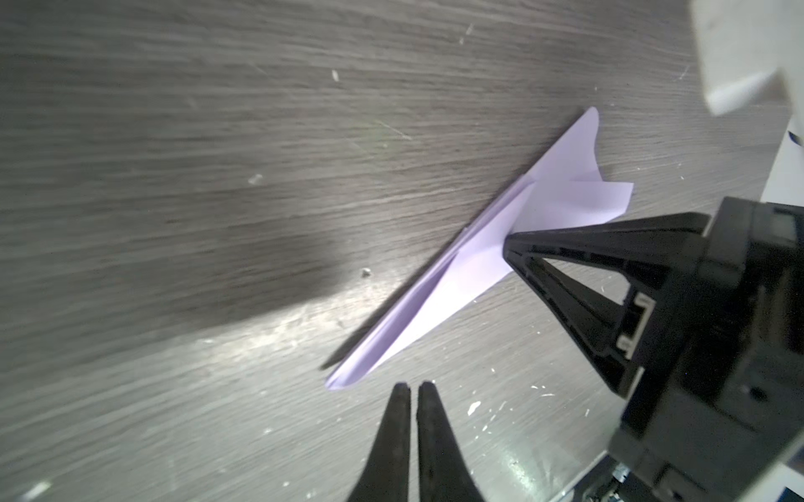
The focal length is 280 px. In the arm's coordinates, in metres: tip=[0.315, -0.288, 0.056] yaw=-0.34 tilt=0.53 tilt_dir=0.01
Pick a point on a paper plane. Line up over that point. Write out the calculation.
Paper plane: at (457, 287)
Where the gripper would land: (362, 332)
Offset right in the image ≈ 0.054 m
Offset up in the image ≈ 0.010 m
Image right, in the arm's axes = (cos(yaw), sin(yaw)) = (cos(-0.34), sin(-0.34)) = (0.943, -0.333)
Image up, in the arm's axes = (-sin(yaw), cos(yaw)) = (0.333, 0.943)
Move = offset right · image right + offset up · image up = 0.054 · (0.943, -0.333) + 0.010 · (0.333, 0.943) = (0.054, -0.009) m
Target = tip + move = (0.315, -0.288) + (0.054, -0.009) = (0.369, -0.297) m
Length of the move = √(0.054² + (-0.009)²) = 0.055 m
Lined up already (within 0.02 m)? 0.055 ≥ 0.02, so no
